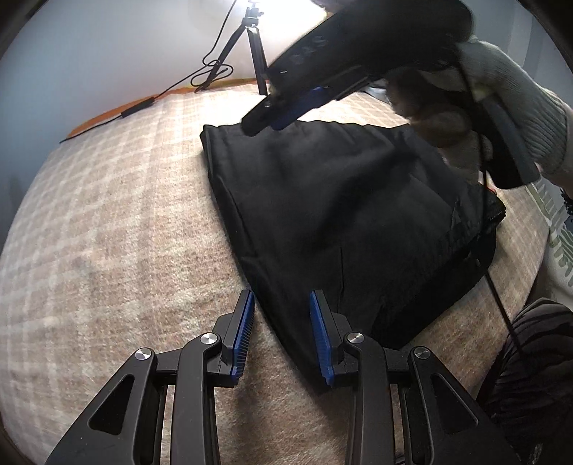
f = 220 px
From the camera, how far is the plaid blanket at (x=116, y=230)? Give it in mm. 150 millimeters.
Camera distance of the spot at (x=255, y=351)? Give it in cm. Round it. 11 centimeters.
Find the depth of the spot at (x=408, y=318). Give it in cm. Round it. 12 centimeters.
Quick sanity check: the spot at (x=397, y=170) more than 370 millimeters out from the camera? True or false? False.
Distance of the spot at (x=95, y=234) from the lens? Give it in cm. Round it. 15 centimeters.
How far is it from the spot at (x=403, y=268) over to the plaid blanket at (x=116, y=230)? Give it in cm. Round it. 23 centimeters.
